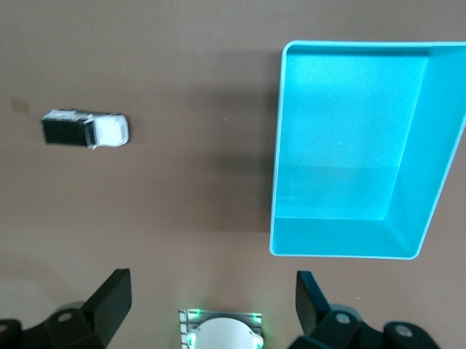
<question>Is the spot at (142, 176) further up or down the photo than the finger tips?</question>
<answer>In the photo, the spot at (142, 176) appears further up.</answer>
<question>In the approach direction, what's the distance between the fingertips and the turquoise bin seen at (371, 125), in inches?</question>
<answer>12.4 inches ahead.</answer>
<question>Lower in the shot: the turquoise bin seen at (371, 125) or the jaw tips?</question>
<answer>In the shot, the jaw tips appear lower than the turquoise bin seen at (371, 125).</answer>
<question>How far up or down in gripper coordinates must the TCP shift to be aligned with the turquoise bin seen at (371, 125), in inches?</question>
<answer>The TCP, moving up or down in gripper coordinates to center on the turquoise bin seen at (371, 125), needs to go 4.2 inches up.</answer>
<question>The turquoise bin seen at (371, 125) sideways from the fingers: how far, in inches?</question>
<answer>Roughly 9.5 inches right for the turquoise bin seen at (371, 125).</answer>
